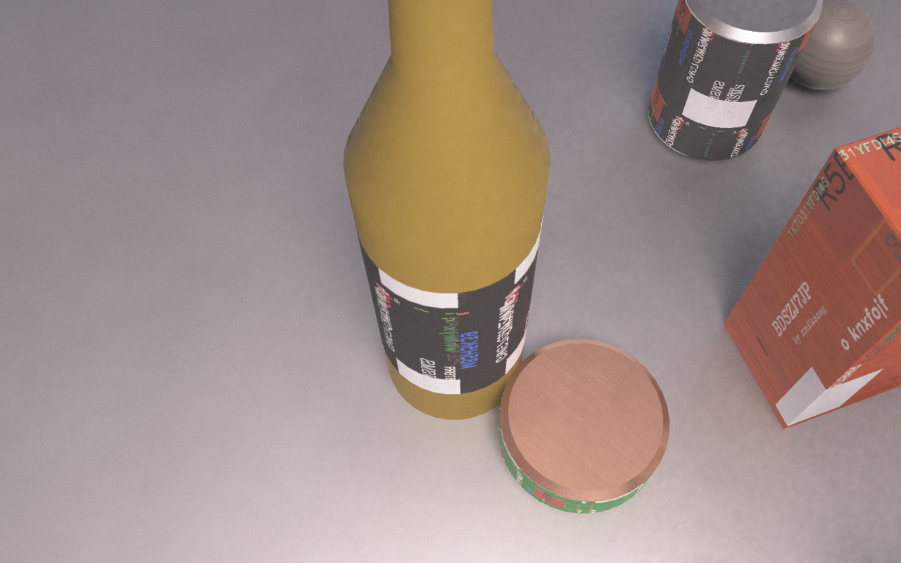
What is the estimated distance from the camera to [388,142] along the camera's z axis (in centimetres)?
27.0

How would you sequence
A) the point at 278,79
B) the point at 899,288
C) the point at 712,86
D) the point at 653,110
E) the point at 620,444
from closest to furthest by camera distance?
the point at 899,288
the point at 620,444
the point at 712,86
the point at 653,110
the point at 278,79

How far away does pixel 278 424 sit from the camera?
45.2cm

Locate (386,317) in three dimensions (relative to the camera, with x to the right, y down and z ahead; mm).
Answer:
(-28, 16, 368)

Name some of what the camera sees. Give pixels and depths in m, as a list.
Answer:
- ball (836, 46): 0.509 m

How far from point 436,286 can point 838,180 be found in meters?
0.17

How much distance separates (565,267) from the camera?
494 mm

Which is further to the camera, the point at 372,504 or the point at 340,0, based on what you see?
the point at 340,0

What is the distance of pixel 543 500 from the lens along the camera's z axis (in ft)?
1.38

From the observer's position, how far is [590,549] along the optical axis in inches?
16.45

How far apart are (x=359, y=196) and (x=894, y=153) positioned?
21.0 cm

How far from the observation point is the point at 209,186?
0.53 meters

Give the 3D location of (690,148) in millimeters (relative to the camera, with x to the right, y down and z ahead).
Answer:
(150, -83, 518)

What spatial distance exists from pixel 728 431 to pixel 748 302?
0.230ft

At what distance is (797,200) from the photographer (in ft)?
1.68

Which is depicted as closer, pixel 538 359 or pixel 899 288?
pixel 899 288

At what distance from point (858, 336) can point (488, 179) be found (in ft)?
0.62

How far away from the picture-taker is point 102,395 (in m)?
0.46
